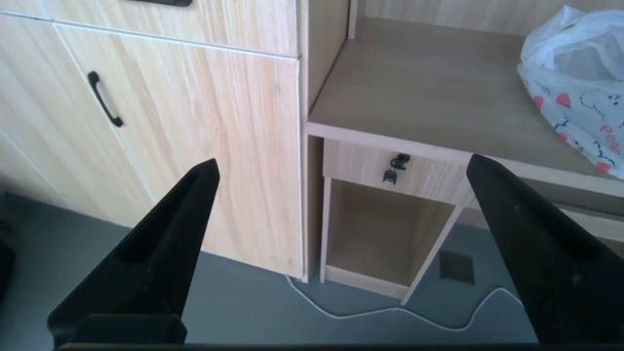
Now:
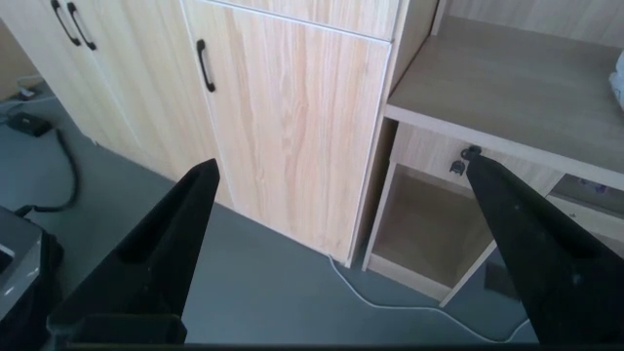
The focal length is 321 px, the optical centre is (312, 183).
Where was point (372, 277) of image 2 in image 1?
[332, 287]
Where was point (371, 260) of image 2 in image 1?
[328, 272]
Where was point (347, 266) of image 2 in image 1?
[305, 281]
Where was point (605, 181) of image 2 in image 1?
[525, 174]
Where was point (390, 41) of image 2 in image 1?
[297, 57]
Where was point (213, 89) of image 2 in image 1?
[120, 123]
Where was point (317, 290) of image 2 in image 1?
[277, 312]
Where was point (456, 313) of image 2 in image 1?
[418, 308]
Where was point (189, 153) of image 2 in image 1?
[112, 190]
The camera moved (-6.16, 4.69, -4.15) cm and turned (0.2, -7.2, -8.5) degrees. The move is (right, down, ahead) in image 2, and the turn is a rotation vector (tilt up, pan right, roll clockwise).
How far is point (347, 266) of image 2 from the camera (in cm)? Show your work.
Same point in image 1: (305, 281)
Lens distortion: small
Without the rotation = (305, 281) rotated by (-0.2, 7.2, 8.5) degrees = (331, 283)
Parallax in y = 283 − 266 = 17 px
Pixels from centre = 283 − 183 = 100 px
Depth = (focal length × move down − pixels from centre × move ahead) ÷ parallax = (321 × 4.69 − 100 × (-4.15)) ÷ 17 = (1505.49 − (-415)) ÷ 17 = 1920.49 ÷ 17 = 113.0 cm
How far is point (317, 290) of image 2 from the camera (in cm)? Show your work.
Same point in image 1: (277, 312)
Lens distortion: small
Without the rotation = (277, 312) rotated by (-0.2, 7.2, 8.5) degrees = (299, 309)
Parallax in y = 309 − 290 = 19 px
Pixels from centre = 309 − 183 = 126 px
Depth = (focal length × move down − pixels from centre × move ahead) ÷ parallax = (321 × 4.69 − 126 × (-4.15)) ÷ 19 = (1505.49 − (-522.9)) ÷ 19 = 2028.39 ÷ 19 = 106.8 cm
